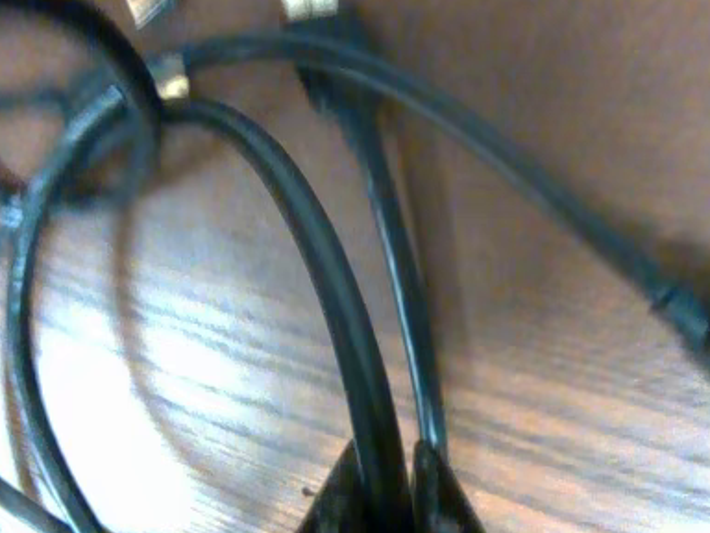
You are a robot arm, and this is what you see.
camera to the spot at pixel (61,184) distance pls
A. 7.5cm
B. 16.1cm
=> B.
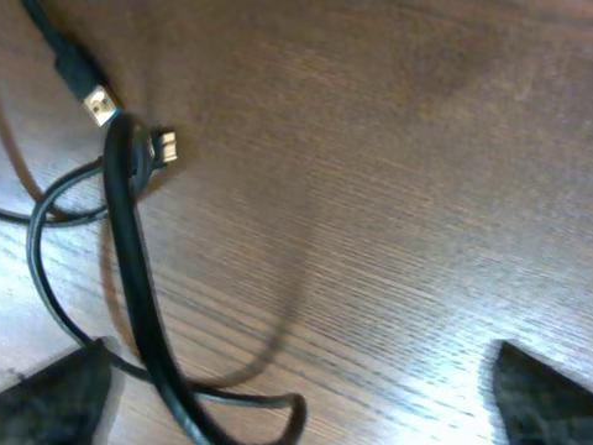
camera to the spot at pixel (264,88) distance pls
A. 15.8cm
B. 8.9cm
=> A.
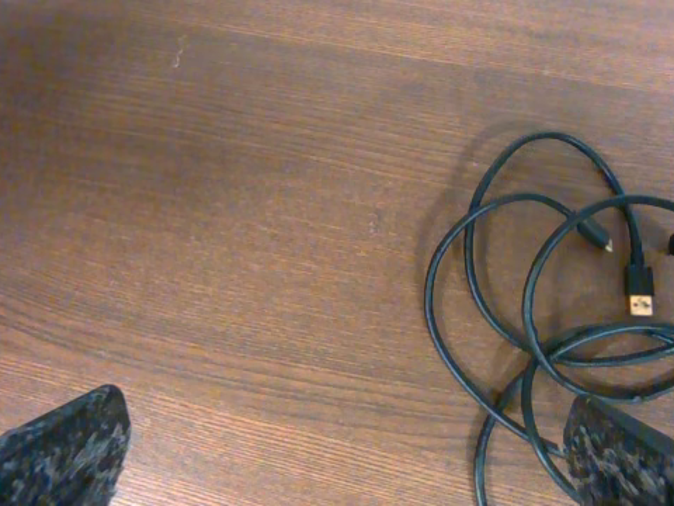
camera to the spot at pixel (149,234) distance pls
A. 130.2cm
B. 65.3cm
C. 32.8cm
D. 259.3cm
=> C.
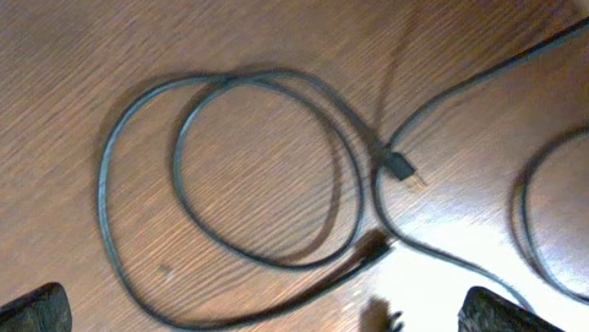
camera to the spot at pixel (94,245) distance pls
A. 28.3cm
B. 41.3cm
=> A.
